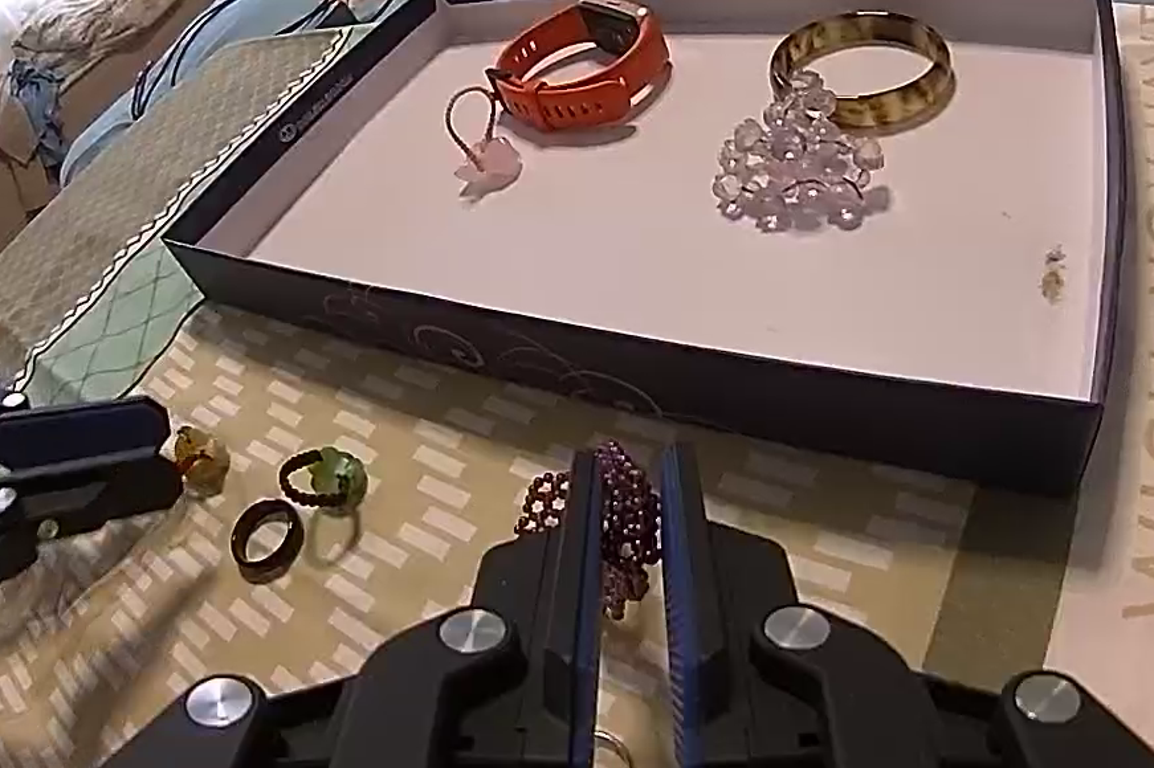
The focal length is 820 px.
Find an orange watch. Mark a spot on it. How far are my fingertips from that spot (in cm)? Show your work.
Where the fingertips would meet: at (631, 501), depth ≈ 12.9 cm
Orange watch: at (623, 31), depth ≈ 30.3 cm
Ahead = object depth - fingertip depth = 30.3 - 12.9 = 17.4 cm
Right of the fingertips ≈ -0.2 cm
Down from the fingertips ≈ -13.1 cm
Straight-line distance = sqrt(ahead^2 + right^2 + down^2) = sqrt(17.4^2 + (-0.2)^2 + (-13.1)^2) = 21.8 cm
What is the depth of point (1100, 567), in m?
0.132
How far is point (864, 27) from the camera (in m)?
0.278
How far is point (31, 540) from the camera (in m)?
0.152
